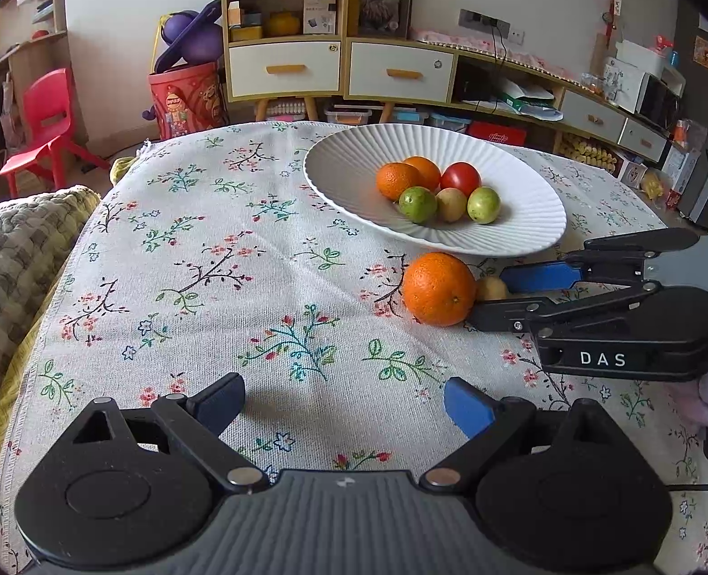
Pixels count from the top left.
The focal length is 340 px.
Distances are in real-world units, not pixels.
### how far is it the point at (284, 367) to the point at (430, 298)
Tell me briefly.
Approximately 0.08 m.

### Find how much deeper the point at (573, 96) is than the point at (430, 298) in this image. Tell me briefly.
Roughly 0.86 m farther from the camera.

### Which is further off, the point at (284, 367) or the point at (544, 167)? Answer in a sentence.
That's the point at (544, 167).

